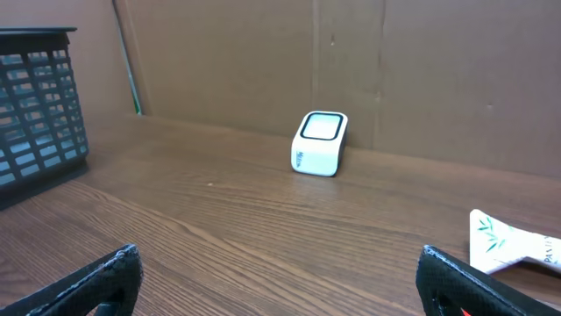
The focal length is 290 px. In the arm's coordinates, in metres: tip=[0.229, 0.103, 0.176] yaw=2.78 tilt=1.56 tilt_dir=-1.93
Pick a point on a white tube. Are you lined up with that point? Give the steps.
White tube: at (503, 245)
Where the gripper would land if lowered straight down: below the image
Error right in the image ~ 0.234 m
Error up in the image ~ 0.164 m
Image right, in the arm's axes = (cos(yaw), sin(yaw)) = (cos(2.78), sin(2.78)) = (-0.935, 0.354)
Image up, in the arm's axes = (-sin(yaw), cos(yaw)) = (-0.354, -0.935)
Move = error right * image right + error up * image up = 0.234 * (-0.935, 0.354) + 0.164 * (-0.354, -0.935) = (-0.277, -0.071) m
New position = tip + move = (0.229, 0.103) + (-0.277, -0.071) = (-0.048, 0.032) m
Distance to move = sqrt((-0.277)**2 + (-0.071)**2) = 0.286 m
Lined up (within 0.02 m)? 0.286 >= 0.02, so no
